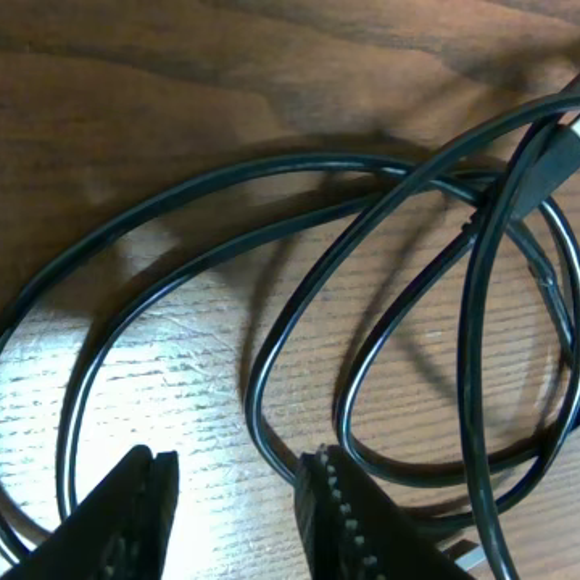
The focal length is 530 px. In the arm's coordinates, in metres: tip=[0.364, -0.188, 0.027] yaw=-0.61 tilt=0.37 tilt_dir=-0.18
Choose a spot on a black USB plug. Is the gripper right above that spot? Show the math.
Black USB plug: at (566, 155)
Spot straight below the gripper: (185, 386)
Gap right in the picture ≈ 0.093 m
Gap up in the picture ≈ 0.054 m
Picture right, in the arm's axes = (cos(yaw), sin(yaw)) = (cos(-0.61), sin(-0.61)) = (0.820, -0.573)
Picture up, in the arm's axes = (-sin(yaw), cos(yaw)) = (0.573, 0.820)
Move = gap right × picture right + gap up × picture up = 0.093 × (0.820, -0.573) + 0.054 × (0.573, 0.820) = (0.107, -0.009) m
Goal = tip + move = (0.364, -0.188) + (0.107, -0.009) = (0.471, -0.197) m
Length of the move = √(0.107² + (-0.009)²) = 0.107 m
Lined up (within 0.02 m)? 0.107 ≥ 0.02, so no
